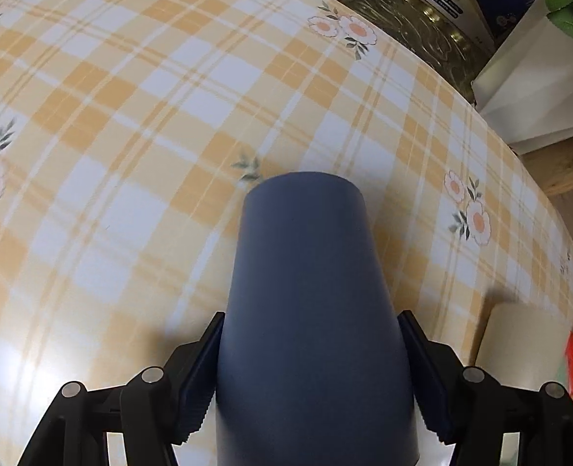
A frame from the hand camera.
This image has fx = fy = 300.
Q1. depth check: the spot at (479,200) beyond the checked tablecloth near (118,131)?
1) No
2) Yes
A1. 2)

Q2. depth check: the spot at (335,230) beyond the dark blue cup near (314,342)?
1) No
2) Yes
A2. 2)

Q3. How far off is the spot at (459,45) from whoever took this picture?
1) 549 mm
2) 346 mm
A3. 2)

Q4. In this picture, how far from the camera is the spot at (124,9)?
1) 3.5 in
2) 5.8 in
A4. 2)

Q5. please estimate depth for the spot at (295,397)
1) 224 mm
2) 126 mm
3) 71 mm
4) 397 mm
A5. 3)

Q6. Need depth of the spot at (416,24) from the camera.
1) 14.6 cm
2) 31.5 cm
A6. 2)

